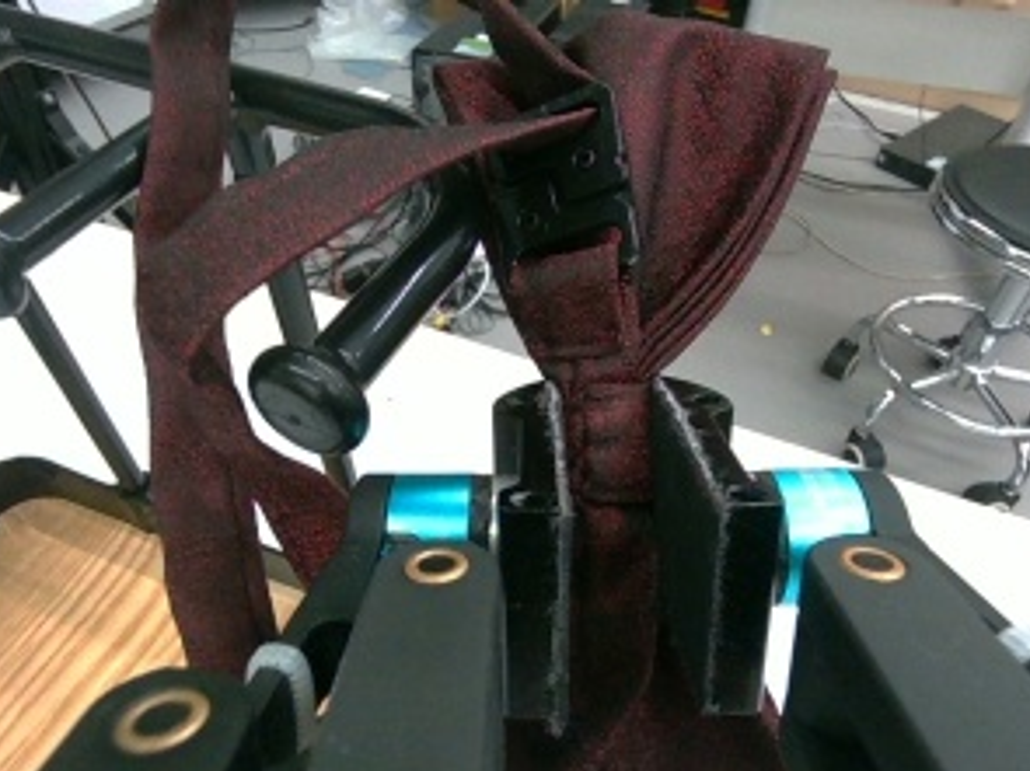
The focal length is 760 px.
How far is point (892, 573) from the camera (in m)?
0.067
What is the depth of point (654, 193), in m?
0.101
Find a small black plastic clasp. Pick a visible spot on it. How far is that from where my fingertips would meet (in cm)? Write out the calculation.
Where the fingertips would meet: pixel (586, 461), depth ≈ 11.2 cm
Small black plastic clasp: pixel (560, 183), depth ≈ 9.3 cm
Forward = object depth - fingertip depth = 9.3 - 11.2 = -1.9 cm
Right of the fingertips ≈ -0.5 cm
Down from the fingertips ≈ -3.5 cm
Distance = √(forward² + right² + down²) = √((-1.9)² + (-0.5)² + (-3.5)²) = 4.0 cm
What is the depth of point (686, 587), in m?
0.086
